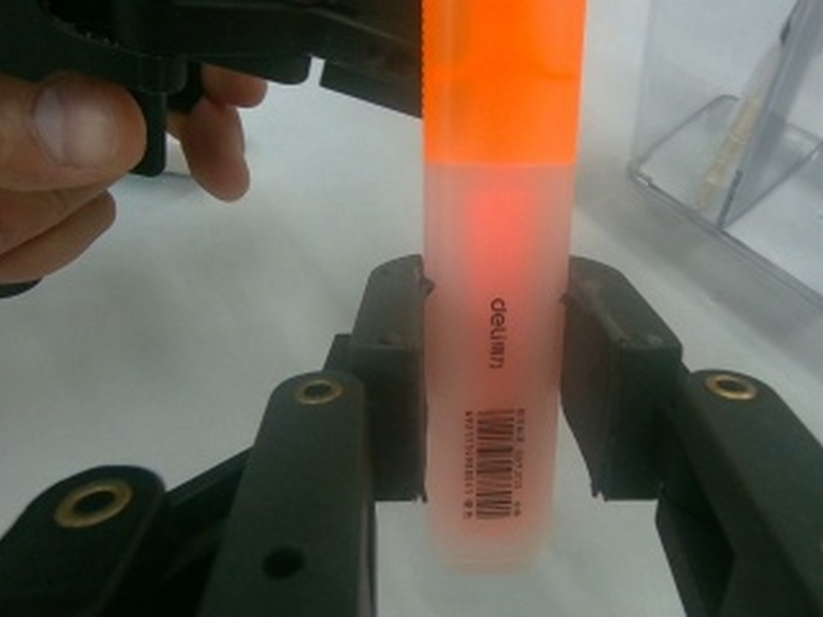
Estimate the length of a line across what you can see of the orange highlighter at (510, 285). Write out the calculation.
Real size ≈ 1.9 cm
Endpoints: (435, 285), (564, 285)
Size in pixels = 564 - 435 = 129 px
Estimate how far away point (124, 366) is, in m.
0.194
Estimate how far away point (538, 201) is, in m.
0.078
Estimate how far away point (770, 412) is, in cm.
6.5
